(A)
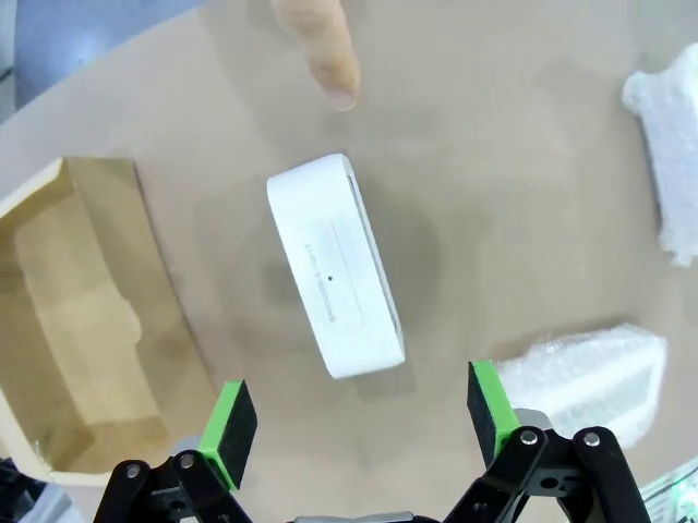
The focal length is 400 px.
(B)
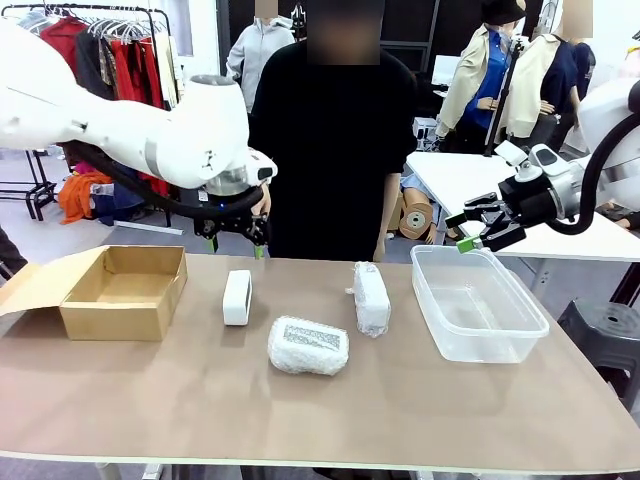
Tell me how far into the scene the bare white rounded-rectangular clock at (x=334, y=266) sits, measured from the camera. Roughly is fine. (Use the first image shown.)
22 cm.
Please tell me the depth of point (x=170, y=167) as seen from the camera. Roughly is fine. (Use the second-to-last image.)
29 cm.
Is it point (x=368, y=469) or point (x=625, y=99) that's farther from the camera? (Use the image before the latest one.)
Point (x=368, y=469).
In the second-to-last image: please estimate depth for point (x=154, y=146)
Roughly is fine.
29 cm.
